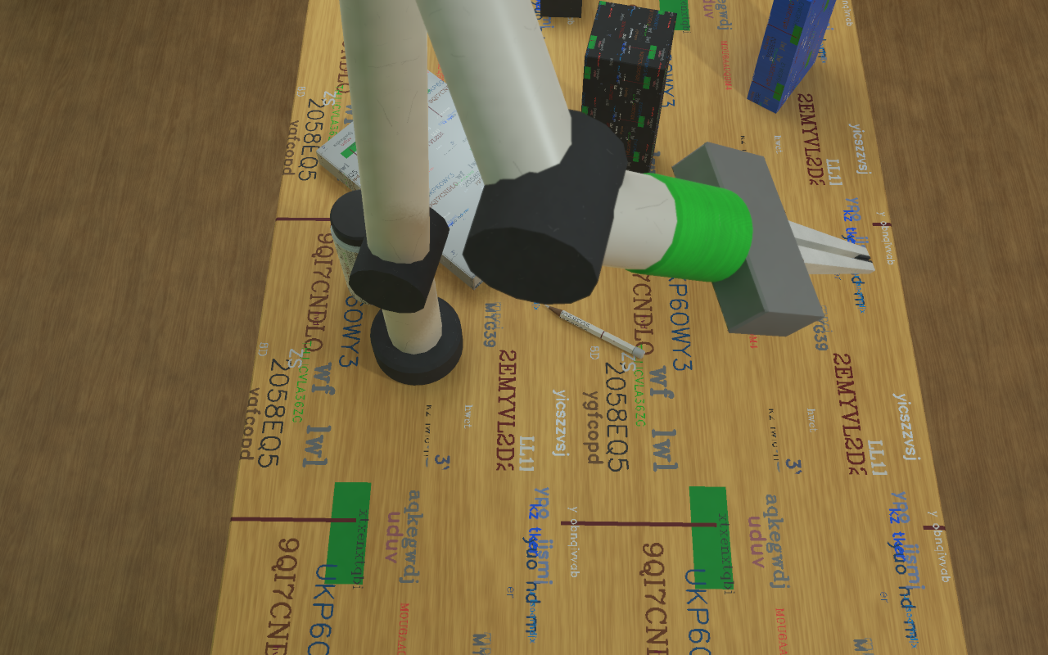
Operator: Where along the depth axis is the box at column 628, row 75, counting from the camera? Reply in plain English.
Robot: Its depth is about 0.961m.
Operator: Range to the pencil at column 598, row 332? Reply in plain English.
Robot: 1.040m.
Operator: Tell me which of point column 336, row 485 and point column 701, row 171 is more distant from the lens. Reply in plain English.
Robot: The farther one is point column 336, row 485.
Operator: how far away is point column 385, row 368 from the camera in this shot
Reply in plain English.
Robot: That's 1.012m.
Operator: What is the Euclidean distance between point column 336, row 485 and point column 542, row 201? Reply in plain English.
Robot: Around 0.562m.
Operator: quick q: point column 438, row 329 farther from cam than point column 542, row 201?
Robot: yep
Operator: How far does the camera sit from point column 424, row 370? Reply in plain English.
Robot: Looks like 0.996m.
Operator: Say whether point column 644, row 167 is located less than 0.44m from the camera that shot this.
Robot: nope
